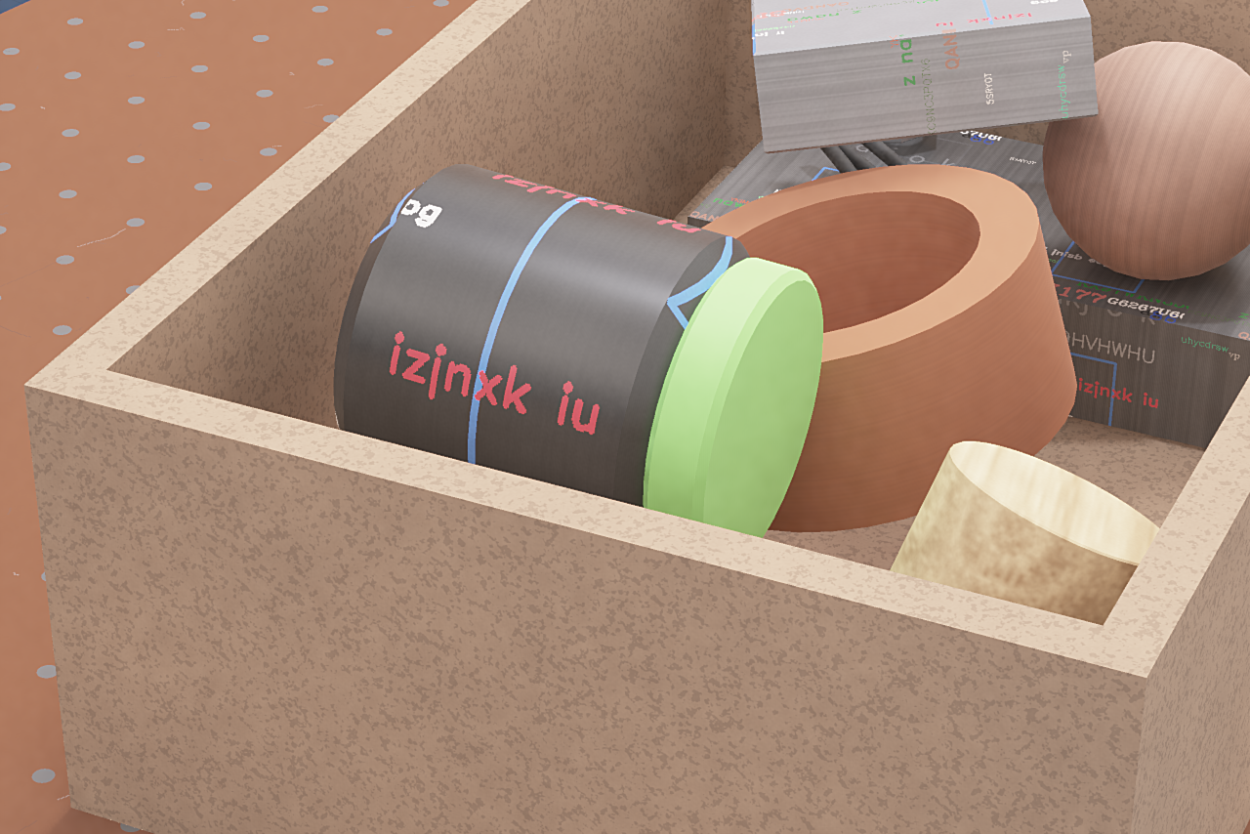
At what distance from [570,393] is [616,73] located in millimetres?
253

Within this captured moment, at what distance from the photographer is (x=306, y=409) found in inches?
33.34

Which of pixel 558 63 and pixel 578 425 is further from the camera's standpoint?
pixel 558 63

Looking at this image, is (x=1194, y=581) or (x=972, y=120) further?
(x=972, y=120)

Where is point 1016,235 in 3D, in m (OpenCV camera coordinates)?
(0.099, -0.046, 0.842)

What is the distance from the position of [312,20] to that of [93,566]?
455mm

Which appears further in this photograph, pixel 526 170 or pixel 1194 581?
pixel 526 170

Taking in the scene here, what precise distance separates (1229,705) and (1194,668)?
0.172 ft

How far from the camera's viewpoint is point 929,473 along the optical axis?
2.712 ft

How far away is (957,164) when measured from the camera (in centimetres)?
100.5

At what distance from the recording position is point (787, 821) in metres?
0.711

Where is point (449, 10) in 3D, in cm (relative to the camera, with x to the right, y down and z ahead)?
(-6.2, -14.5, 119.1)

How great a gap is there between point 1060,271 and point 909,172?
7.8 cm

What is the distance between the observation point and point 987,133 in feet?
3.401

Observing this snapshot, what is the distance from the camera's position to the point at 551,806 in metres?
0.739

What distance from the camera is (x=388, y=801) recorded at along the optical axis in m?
0.760

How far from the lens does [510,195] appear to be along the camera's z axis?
780 millimetres
